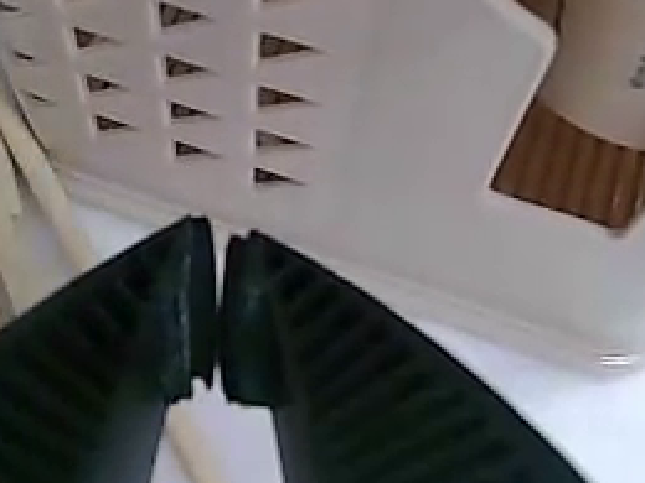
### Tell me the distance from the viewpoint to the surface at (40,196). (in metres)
Approx. 0.237 metres

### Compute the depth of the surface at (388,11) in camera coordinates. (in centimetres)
Approx. 14.4 centimetres

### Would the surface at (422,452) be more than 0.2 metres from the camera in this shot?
No

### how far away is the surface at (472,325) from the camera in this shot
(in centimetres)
Approx. 23.3 centimetres

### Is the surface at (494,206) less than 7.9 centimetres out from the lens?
No

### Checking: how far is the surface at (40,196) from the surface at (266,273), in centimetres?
Approx. 12.2 centimetres

